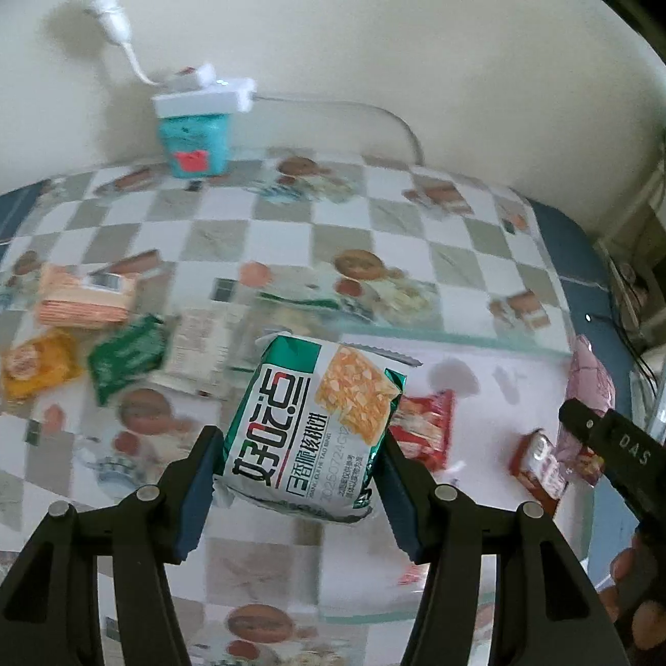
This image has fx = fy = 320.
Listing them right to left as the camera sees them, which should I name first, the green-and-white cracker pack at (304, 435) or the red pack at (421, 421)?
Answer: the red pack
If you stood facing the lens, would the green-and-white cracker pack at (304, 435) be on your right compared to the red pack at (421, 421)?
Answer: yes
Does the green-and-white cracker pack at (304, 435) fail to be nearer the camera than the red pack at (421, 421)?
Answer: no
